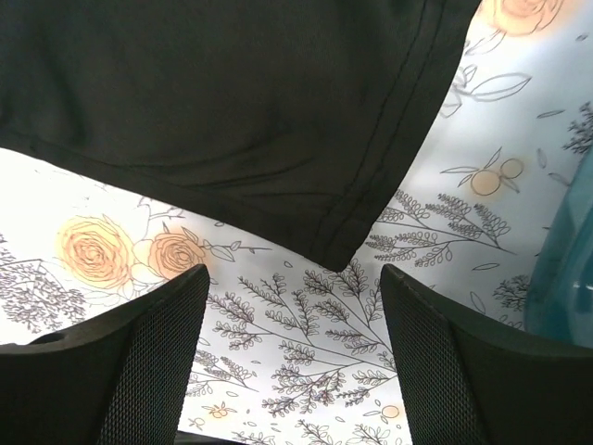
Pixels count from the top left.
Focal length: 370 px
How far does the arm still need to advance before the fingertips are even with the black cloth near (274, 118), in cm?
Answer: Close to 4.3 centimetres.
